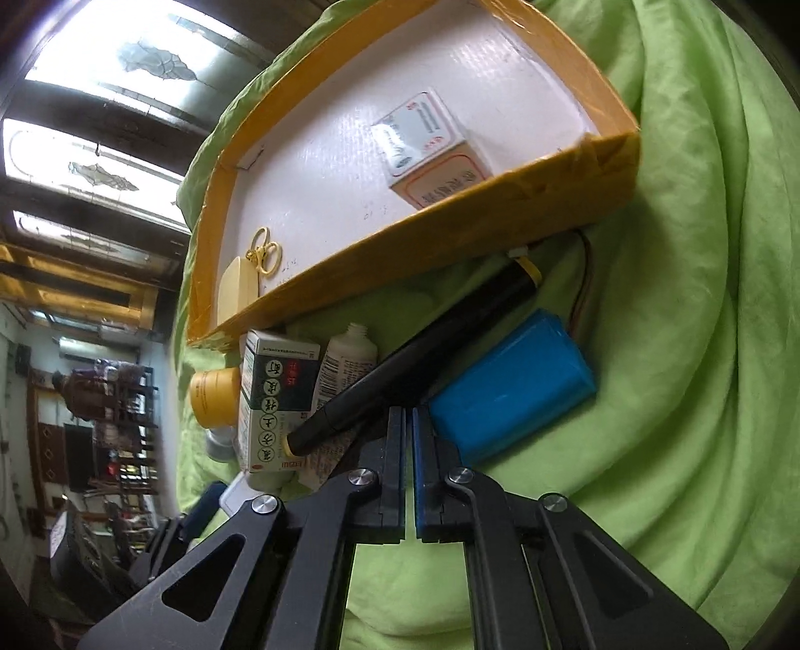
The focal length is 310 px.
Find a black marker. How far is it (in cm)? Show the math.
Position in the image: (415, 350)
Opposite edges: (399, 348), (427, 385)
Apparent span = √((427 - 399)² + (385 - 348)²) = 46 px
Real span ≈ 1.9 cm
Depth = focal length × real span / apparent span = 310 × 1.9 / 46 = 12.8 cm
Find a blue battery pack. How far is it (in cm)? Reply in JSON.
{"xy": [510, 385], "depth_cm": 10.2}
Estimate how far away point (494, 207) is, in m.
0.083
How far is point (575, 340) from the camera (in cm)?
9.4
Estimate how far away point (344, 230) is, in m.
0.172
